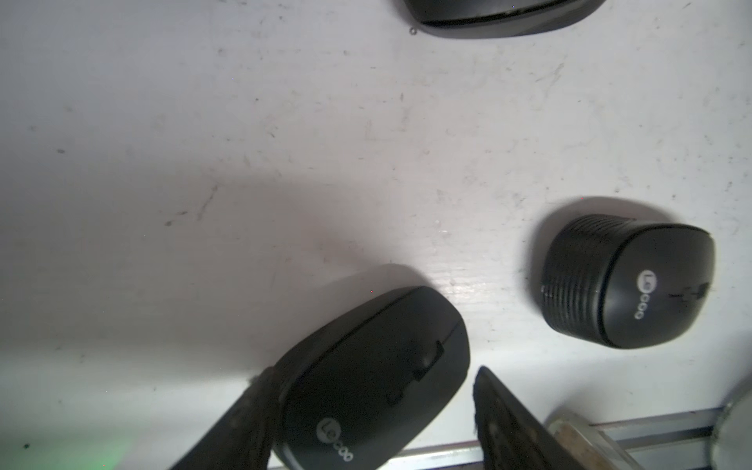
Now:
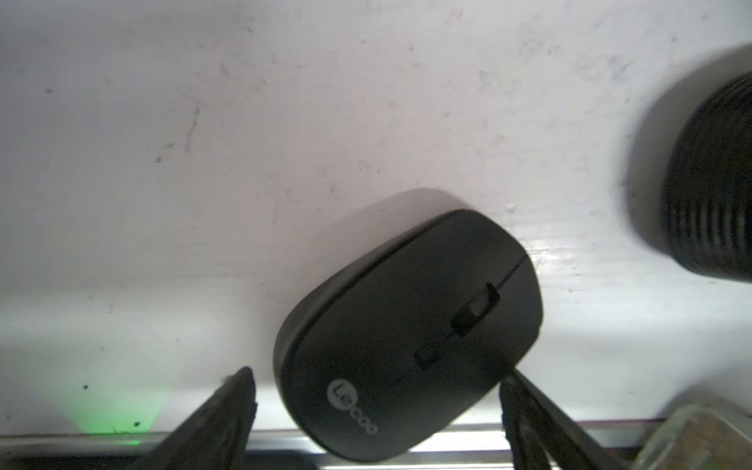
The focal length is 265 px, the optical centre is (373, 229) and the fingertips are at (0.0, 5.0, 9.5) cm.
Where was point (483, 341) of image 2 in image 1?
[432, 383]
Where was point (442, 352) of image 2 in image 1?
[405, 392]
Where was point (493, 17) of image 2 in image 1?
[448, 158]
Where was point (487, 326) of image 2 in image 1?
[435, 372]
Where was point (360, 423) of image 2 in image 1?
[340, 453]
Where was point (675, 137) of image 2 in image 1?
[548, 245]
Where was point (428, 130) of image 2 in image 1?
[401, 224]
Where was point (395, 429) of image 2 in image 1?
[366, 455]
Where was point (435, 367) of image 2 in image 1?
[399, 404]
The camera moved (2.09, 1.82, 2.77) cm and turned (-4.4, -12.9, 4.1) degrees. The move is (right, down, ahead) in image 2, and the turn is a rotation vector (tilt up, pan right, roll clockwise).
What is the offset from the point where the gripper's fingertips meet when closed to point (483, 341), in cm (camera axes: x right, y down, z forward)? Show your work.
Match in image 1: (432, 383)
Lens distortion: small
Without the rotation = (432, 383) rotated by (4.4, 12.9, -4.1) degrees = (506, 361)
Shift in x = 506 - 483 = 23 px
Pixels from centre = 506 - 373 = 133 px
Depth = (focal length · move right - pixels from centre · move ahead) / shift = (265 · 2.09 - 133 · 2.77) / 23 = (553.85 - 368.41) / 23 = 185.44 / 23 = 8.1 cm
Right of the camera ≈ 3.4 cm
Down from the camera ≈ 3.2 cm
Offset = (right, down, depth) - fingertips = (3.4, 3.2, 8.1) - (0.0, 5.0, 9.5) = (3.4, -1.8, -1.4) cm
Between the fingers? no
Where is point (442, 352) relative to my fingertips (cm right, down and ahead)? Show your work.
Match in image 1: (405, 392)
Lens distortion: small
Without the rotation = (405, 392) rotated by (4.4, 12.9, -4.1) degrees = (477, 369)
Shift in x = 477 - 442 = 35 px
Pixels from centre = 477 - 373 = 104 px
Depth = (focal length · move right - pixels from centre · move ahead) / shift = (265 · 2.09 - 104 · 2.77) / 35 = (553.85 - 288.08) / 35 = 265.77 / 35 = 7.6 cm
Right of the camera ≈ 2.0 cm
Down from the camera ≈ 3.3 cm
Offset = (right, down, depth) - fingertips = (2.0, 3.3, 7.6) - (0.0, 5.0, 9.5) = (2.0, -1.7, -1.9) cm
Between the fingers? no
